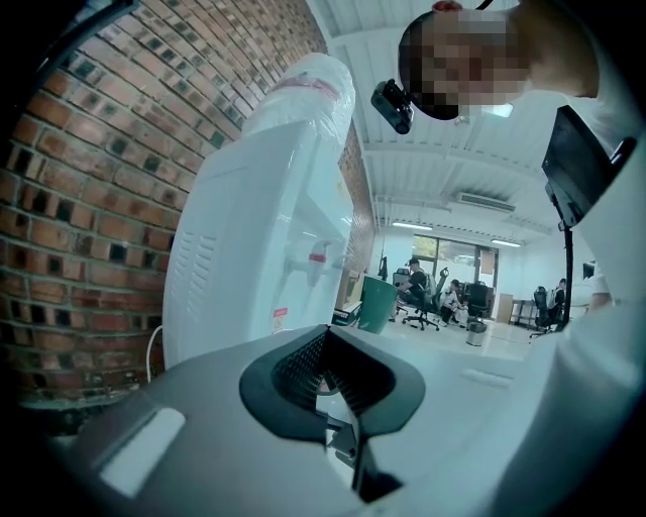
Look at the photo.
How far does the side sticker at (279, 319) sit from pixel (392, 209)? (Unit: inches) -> 168.3 inches
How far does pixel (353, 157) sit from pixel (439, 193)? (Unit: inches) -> 100.7 inches
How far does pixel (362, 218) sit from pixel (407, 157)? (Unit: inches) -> 54.5 inches
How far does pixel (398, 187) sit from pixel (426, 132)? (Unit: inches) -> 61.1 inches
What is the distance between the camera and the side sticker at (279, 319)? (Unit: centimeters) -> 21.7 centimeters
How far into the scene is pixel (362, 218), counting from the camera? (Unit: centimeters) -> 265.8 centimeters
